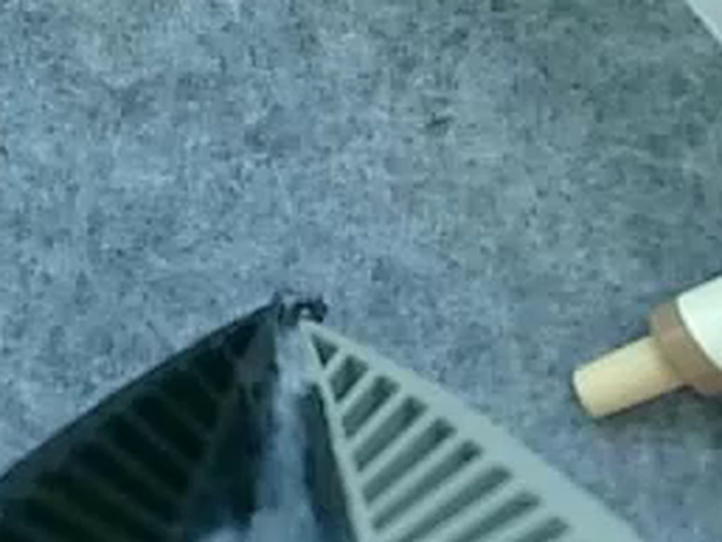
Along the camera's viewing axis, the point at (x=566, y=54) is 5.6 inches out.
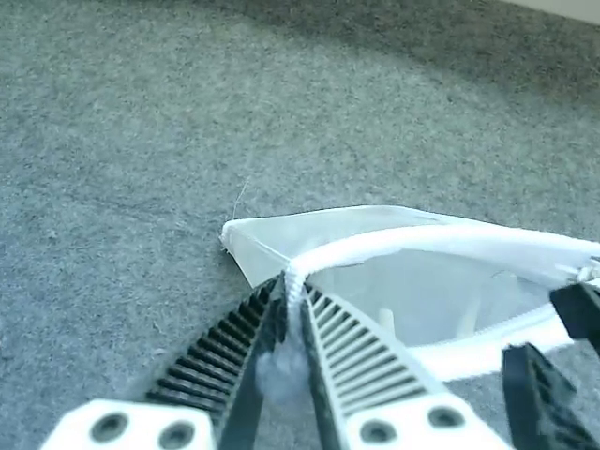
Along the camera's viewing axis, the point at (x=68, y=51) is 15.4 inches out.
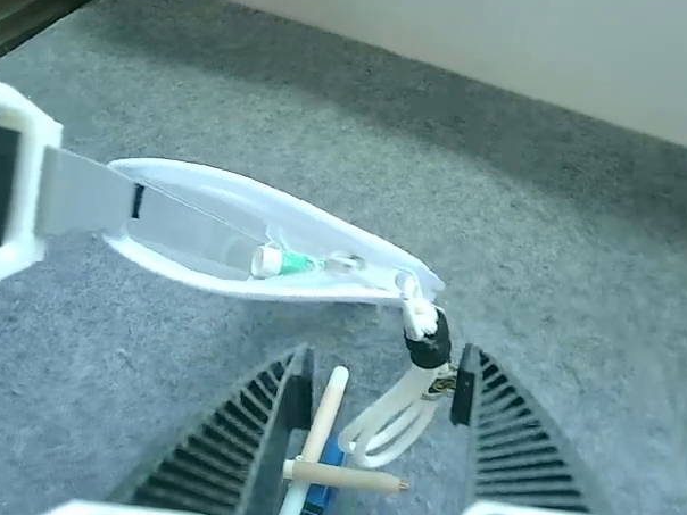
Along the camera's viewing axis, the point at (x=538, y=46) is 18.3 inches out.
